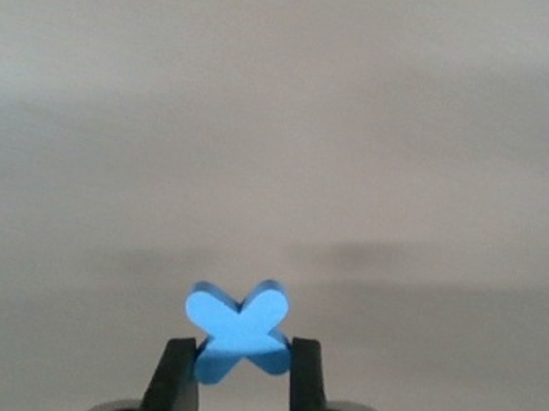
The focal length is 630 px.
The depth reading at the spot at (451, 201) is 204 mm.
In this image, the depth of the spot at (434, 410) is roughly 217 mm.
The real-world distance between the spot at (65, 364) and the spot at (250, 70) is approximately 122 mm.
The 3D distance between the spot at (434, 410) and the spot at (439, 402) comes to 3 mm.
